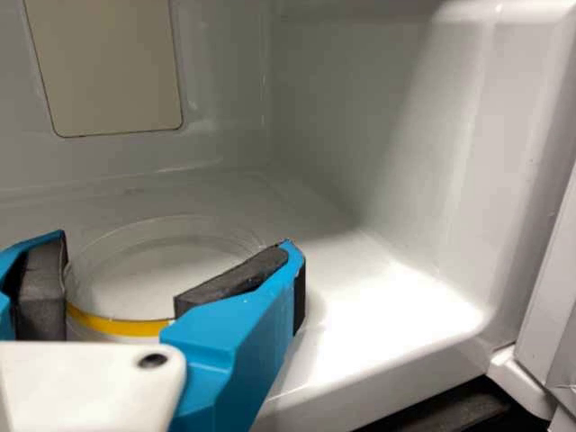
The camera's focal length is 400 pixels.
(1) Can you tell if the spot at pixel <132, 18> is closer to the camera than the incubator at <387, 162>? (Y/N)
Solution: N
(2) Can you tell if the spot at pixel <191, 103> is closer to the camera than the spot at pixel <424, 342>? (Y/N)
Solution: N
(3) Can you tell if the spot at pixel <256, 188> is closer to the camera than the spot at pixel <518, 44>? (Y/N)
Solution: N
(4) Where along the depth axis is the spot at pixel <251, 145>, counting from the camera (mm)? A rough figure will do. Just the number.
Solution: 381
